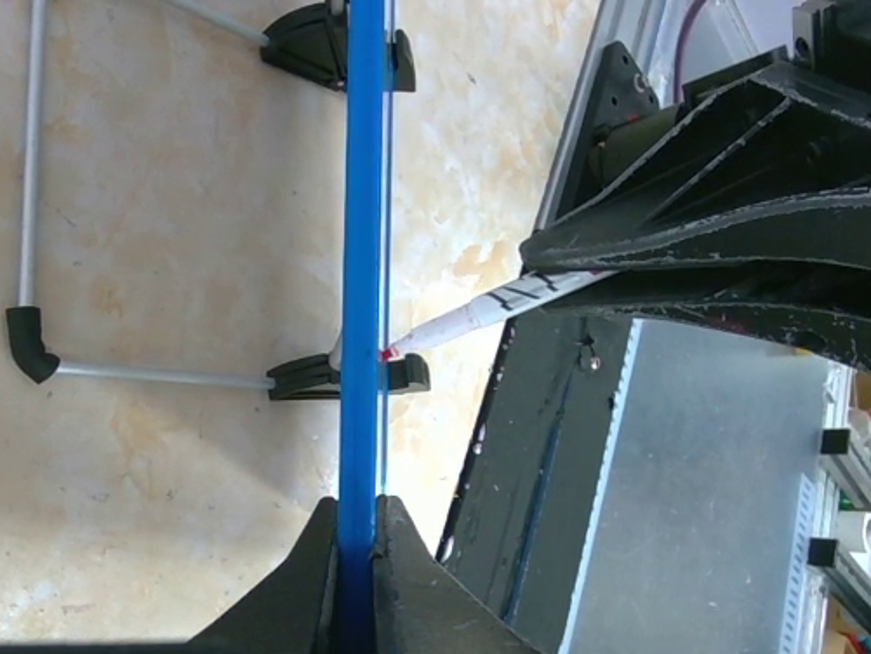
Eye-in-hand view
Seen from the wrist camera, the marker located at (524, 294) is offset from the fingertips by 5.0 cm to the right.
Only counting the approach direction, the marker located at (524, 294) is forward of the fingertip plane by 9.4 cm.
